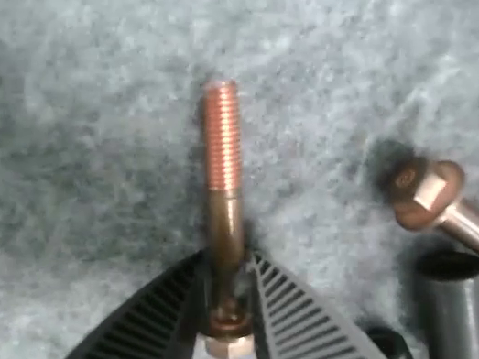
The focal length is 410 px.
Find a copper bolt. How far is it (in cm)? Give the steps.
Position in the image: (229, 307)
Edges: (217, 82), (230, 337)
Apparent size = sqrt((230 - 217)^2 + (337 - 82)^2) = 255 px
True size: about 7.0 cm
Depth = focal length * true size / apparent size = 410 * 7.0 / 255 = 11.3 cm
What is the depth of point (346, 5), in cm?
9.4
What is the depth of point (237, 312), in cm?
11.8
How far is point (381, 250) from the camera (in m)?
0.112
